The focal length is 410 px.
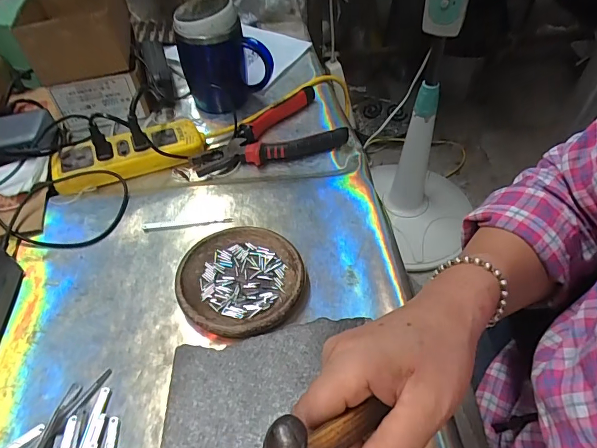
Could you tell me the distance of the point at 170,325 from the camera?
0.370 meters

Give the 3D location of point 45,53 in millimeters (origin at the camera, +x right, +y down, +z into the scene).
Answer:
(-294, -198, 481)

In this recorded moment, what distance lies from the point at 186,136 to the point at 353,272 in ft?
0.889

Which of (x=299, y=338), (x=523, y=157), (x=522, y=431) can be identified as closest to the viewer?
(x=299, y=338)

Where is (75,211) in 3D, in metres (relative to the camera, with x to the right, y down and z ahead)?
(-0.246, -0.014, 0.456)

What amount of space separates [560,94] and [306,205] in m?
1.229

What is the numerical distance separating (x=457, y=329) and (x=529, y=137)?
1.254m

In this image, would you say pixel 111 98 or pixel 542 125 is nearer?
pixel 111 98

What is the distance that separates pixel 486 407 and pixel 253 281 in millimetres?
251

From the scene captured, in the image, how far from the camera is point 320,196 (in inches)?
18.32

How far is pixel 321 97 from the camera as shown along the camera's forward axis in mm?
603

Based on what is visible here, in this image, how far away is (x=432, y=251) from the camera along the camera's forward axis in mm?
1016

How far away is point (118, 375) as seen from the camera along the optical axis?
34.3 cm

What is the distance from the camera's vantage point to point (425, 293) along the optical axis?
26.1cm

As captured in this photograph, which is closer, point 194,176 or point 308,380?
point 308,380

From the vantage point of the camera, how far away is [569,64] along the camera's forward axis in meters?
1.349

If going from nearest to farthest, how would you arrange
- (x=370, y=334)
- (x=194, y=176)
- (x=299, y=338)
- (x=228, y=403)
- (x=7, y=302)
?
(x=370, y=334) < (x=228, y=403) < (x=299, y=338) < (x=7, y=302) < (x=194, y=176)

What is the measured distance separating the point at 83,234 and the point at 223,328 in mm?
196

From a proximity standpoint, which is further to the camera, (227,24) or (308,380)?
(227,24)

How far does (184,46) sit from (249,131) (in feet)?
0.425

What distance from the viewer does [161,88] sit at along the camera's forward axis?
567mm

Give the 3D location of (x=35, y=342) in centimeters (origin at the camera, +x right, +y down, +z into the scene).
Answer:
(-23.0, 10.4, 36.2)

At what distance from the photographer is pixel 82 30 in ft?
1.520
